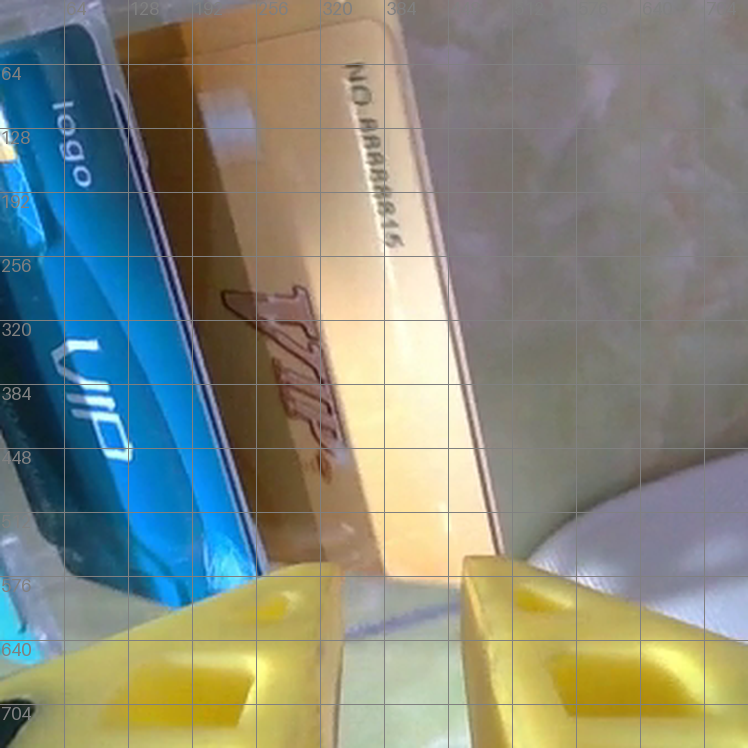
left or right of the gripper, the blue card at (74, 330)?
Left, no doubt.
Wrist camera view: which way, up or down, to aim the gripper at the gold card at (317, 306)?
Shift up, then it points at the gold card at (317, 306).
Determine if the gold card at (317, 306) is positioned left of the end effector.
Yes.
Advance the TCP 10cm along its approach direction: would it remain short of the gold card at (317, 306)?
No.
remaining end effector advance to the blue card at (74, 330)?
4.2cm forward.
